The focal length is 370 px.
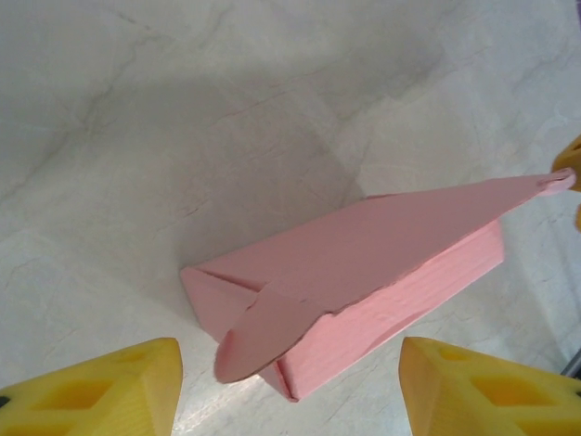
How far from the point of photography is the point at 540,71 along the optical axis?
44.1cm

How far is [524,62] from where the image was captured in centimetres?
42.3

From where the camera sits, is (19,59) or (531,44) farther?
(531,44)

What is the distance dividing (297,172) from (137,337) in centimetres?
14.5

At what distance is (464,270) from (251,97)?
0.167 meters

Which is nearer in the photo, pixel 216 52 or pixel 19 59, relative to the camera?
pixel 19 59

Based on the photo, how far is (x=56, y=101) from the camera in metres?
0.185

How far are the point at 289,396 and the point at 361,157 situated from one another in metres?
0.201

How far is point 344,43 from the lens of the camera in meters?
0.286

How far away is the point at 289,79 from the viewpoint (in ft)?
0.846

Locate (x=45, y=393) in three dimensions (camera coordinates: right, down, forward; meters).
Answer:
(-0.044, 0.032, 0.064)

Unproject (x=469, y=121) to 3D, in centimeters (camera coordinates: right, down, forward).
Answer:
(17.8, -9.6, 36.3)

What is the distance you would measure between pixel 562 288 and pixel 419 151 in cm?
29.2

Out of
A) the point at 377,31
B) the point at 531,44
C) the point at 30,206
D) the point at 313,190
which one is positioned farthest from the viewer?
the point at 531,44

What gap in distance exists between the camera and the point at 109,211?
19.6 centimetres

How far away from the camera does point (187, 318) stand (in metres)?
0.215

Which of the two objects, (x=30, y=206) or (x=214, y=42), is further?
(x=214, y=42)

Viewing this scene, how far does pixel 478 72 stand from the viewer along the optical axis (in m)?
0.375

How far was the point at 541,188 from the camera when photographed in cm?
16.6

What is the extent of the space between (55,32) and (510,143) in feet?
1.390

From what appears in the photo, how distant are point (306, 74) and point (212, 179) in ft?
0.356

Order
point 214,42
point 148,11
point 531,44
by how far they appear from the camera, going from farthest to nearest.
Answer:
point 531,44
point 214,42
point 148,11

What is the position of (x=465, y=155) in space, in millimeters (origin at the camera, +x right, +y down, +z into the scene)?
(172, -61, 358)
